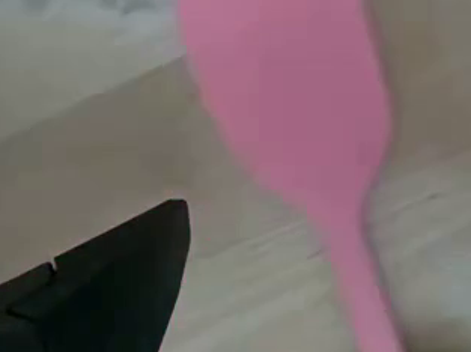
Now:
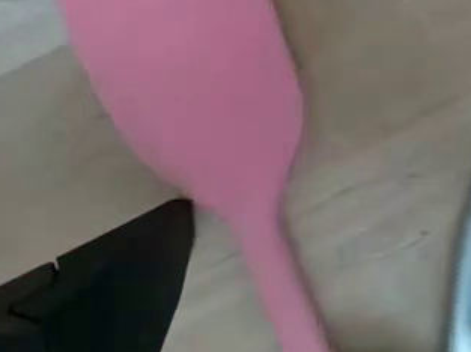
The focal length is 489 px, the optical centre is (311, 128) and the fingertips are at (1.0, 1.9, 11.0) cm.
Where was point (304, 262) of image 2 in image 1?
[384, 264]
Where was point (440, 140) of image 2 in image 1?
out of view
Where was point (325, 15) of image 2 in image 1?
[421, 36]
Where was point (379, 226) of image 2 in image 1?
[457, 233]
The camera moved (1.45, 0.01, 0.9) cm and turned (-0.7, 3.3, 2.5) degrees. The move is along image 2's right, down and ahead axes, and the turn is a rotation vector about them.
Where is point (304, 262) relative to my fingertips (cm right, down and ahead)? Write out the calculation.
Match in image 1: (384, 264)
Lens distortion: small
With the camera's turn undone = (384, 264) rotated by (0.7, -3.3, -2.5) degrees = (361, 254)
Disparity in x = 361 - 304 = 57 px
Pixels from centre = 361 - 311 = 50 px
Depth = (focal length * move right - pixels from centre * move ahead) / disparity = (489 * 1.45 - 50 * 0.9) / 57 = (709.05 - 45) / 57 = 664.05 / 57 = 11.6 cm
Right of the camera = (x - centre x) * depth / focal length = (304 - 311) * 11.6 / 489 = -0.2 cm
Down from the camera = (y - centre y) * depth / focal length = (262 - 128) * 11.6 / 489 = 3.2 cm
From the fingertips = (right, down, depth) - fingertips = (-0.2, 3.2, 11.6) - (1.0, 1.9, 11.0) = (-1.2, 1.3, 0.6) cm
If I closed now, would that point be between the fingertips? maybe
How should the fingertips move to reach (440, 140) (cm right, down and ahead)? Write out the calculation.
Match in image 1: out of view, so can't triangulate
Estimated depth ~ 10.7 cm
Right of the camera = (x - centre x) * depth / focal length = (440 - 311) * 10.7 / 489 = 2.8 cm
Down from the camera = (y - centre y) * depth / focal length = (140 - 128) * 10.7 / 489 = 0.3 cm
From the fingertips = (right, down, depth) - fingertips = (2.8, 0.3, 10.7) - (1.0, 1.9, 11.0) = (1.8, -1.6, -0.3) cm
If I closed now, would that point be between the fingertips? maybe
